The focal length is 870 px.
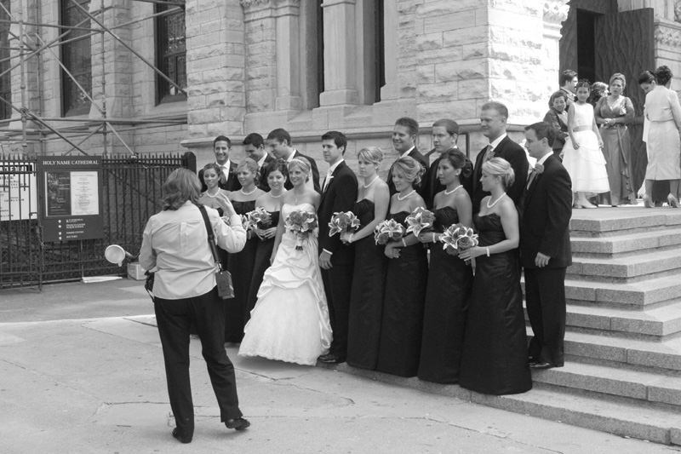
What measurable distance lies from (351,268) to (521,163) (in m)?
1.97

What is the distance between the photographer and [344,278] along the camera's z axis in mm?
8430

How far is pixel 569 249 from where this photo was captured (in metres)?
7.13

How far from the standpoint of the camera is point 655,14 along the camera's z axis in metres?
15.1

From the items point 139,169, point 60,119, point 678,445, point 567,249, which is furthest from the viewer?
point 60,119

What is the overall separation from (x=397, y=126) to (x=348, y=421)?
304cm

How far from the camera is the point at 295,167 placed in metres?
8.54

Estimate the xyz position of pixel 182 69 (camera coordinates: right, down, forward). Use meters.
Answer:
(-3.47, -3.46, 19.03)

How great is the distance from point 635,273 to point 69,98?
17.8 metres

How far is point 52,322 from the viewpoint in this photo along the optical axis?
11.1 m

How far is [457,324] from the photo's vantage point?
7.42 meters

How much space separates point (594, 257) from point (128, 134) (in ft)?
46.2

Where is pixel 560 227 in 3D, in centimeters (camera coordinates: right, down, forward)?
(179, 1, 702)

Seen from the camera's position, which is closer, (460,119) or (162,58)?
(460,119)

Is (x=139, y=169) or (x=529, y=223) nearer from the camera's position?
(x=529, y=223)

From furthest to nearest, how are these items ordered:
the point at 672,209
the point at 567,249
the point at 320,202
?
the point at 672,209
the point at 320,202
the point at 567,249

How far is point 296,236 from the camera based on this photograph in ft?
28.4

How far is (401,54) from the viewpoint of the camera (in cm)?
1216

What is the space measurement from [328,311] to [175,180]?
9.27ft

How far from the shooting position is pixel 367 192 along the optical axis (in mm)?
8320

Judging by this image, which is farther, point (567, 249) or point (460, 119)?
point (460, 119)

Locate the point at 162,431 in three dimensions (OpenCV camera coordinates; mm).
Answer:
(-1363, 1561, 6613)

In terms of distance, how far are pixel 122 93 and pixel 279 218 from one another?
39.9ft
